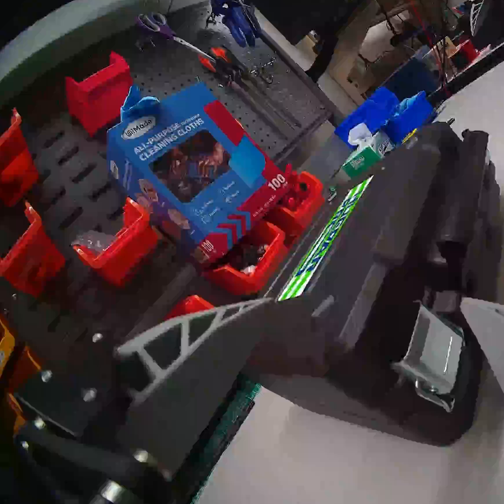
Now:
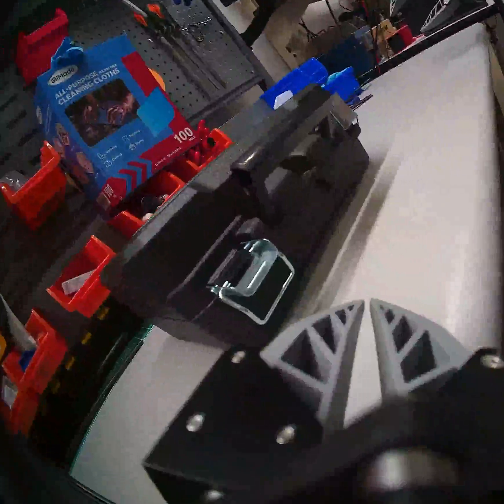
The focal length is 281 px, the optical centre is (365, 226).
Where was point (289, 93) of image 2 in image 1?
[363, 126]
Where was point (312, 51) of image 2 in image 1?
[370, 78]
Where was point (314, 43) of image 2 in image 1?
[371, 71]
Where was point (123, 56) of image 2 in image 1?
[204, 105]
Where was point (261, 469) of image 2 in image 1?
on the gripper
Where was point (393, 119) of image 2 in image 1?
out of view
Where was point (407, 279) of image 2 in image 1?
out of view
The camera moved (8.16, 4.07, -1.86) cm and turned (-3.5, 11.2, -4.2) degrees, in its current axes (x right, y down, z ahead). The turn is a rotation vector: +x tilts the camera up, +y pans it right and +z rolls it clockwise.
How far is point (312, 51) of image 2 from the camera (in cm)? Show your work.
In image 1: (370, 78)
Lens distortion: too large to triangulate
Depth ~ 120.4 cm
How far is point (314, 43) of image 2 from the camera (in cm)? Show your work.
In image 1: (371, 71)
Lens distortion: too large to triangulate
Depth ~ 121.2 cm
